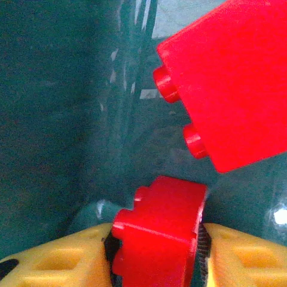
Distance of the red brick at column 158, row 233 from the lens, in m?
0.067 metres
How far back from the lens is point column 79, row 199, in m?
0.097 metres
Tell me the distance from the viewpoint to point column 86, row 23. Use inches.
2.9 inches
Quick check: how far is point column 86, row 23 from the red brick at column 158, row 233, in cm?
6.8 centimetres
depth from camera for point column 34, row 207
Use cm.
7.6 centimetres
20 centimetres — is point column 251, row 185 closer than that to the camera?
Yep
